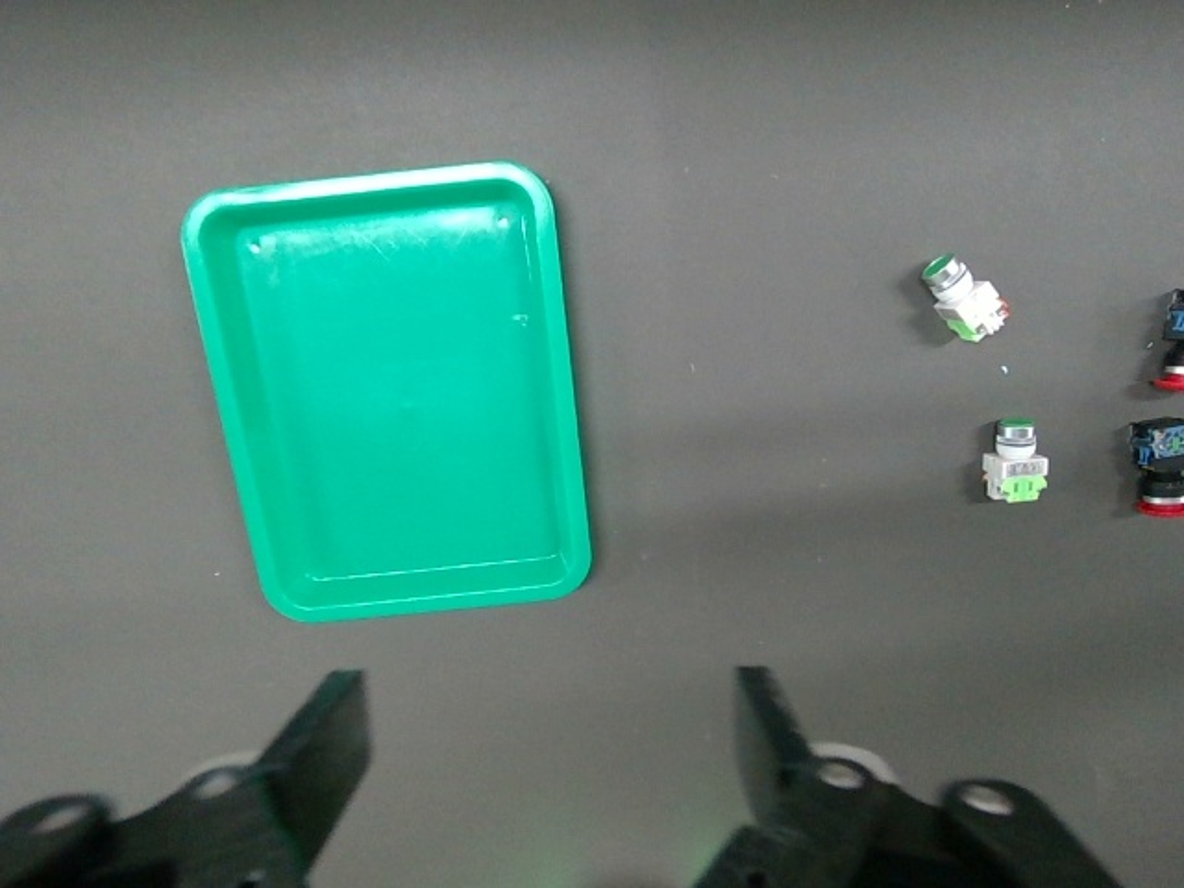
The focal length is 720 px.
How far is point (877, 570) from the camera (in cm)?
60.8
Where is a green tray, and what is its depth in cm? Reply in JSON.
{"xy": [383, 324], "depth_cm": 54.7}
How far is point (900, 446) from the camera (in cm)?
58.0
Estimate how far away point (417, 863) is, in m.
0.674
